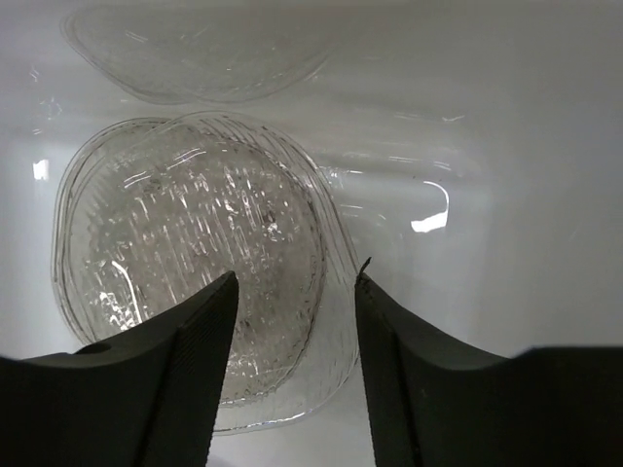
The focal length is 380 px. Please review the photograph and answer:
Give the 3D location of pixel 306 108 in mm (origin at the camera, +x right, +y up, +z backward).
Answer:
(-3, 64, -187)

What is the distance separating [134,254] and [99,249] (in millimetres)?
22

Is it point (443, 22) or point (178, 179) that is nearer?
point (443, 22)

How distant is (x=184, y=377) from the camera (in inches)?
3.56

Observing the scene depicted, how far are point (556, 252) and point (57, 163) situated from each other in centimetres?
27.0

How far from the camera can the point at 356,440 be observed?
21.6 centimetres

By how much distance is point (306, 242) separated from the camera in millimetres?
197

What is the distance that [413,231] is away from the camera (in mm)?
188

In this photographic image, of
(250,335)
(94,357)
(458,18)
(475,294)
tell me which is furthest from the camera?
(250,335)

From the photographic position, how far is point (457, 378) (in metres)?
0.05

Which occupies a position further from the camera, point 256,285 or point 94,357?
point 256,285

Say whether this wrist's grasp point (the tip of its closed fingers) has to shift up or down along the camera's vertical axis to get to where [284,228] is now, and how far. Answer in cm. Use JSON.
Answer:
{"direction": "up", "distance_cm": 2.2}

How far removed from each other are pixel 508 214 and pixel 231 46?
0.16 m

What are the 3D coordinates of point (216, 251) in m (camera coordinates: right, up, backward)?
(-0.051, -0.006, -0.203)

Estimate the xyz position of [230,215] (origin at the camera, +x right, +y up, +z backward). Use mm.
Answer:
(-43, 12, -199)

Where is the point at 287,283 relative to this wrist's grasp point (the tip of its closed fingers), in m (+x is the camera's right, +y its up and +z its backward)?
(-0.006, -0.007, -0.053)

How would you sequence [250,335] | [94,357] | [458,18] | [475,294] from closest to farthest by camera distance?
1. [94,357]
2. [458,18]
3. [475,294]
4. [250,335]

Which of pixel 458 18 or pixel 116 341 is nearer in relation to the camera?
pixel 116 341

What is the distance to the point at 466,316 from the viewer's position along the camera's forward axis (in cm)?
19.1

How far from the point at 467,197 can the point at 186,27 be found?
16.4 centimetres

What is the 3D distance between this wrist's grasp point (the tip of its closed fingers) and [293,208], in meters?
0.06

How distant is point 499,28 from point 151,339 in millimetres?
184

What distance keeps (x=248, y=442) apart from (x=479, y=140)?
8.39 inches

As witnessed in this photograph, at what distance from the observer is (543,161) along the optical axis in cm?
17.2

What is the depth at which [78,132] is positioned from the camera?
0.700 ft

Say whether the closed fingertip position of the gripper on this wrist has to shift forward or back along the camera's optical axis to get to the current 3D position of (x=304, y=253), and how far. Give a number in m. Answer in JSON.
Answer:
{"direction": "forward", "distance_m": 0.049}

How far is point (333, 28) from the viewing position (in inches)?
7.01
